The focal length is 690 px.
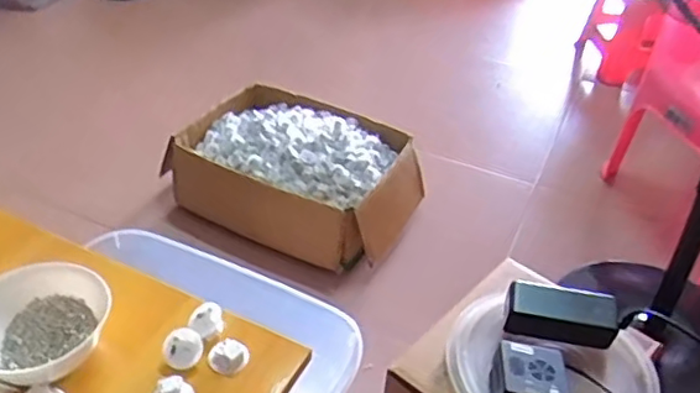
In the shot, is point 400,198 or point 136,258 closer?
point 136,258

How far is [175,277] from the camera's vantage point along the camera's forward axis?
1040 millimetres

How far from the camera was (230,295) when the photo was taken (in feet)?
3.384

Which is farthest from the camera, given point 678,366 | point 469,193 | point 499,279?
point 469,193

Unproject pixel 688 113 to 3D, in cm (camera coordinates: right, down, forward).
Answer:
(63.7, -15.7, 129.4)

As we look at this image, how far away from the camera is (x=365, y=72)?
7.581 ft

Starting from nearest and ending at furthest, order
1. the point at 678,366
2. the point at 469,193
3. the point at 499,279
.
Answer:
the point at 499,279 → the point at 678,366 → the point at 469,193

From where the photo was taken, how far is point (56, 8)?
6.609ft

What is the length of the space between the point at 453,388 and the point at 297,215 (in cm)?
56.5

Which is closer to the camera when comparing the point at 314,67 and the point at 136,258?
the point at 136,258

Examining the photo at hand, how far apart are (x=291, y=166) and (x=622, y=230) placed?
0.736 meters

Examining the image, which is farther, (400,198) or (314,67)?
(314,67)

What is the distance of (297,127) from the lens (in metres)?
1.370

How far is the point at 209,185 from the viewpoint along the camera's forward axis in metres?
1.358

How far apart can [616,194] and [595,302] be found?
742 mm

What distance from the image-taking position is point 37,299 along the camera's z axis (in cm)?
60.2

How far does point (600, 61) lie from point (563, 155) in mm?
260

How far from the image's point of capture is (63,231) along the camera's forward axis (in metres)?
1.389

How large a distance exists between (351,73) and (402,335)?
1206 mm

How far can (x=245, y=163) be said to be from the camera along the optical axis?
1313 mm

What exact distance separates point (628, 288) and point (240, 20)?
1.422 meters

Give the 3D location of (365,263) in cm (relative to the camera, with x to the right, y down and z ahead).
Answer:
(2.9, 12.6, 128.4)

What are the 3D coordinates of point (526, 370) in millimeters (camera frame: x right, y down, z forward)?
(190, 187, 741)
